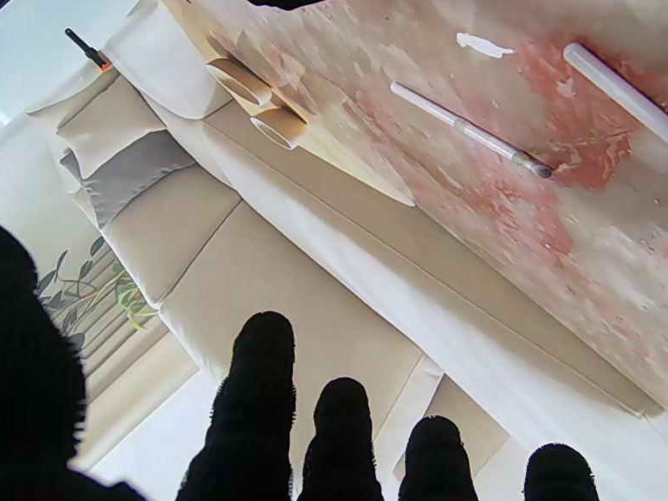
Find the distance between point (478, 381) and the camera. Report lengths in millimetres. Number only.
516

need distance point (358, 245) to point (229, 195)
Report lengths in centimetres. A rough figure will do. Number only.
25

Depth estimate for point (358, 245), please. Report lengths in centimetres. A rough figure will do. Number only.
64

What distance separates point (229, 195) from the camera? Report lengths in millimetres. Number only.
766

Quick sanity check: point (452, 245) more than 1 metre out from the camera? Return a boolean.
False

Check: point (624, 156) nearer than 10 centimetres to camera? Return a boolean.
False

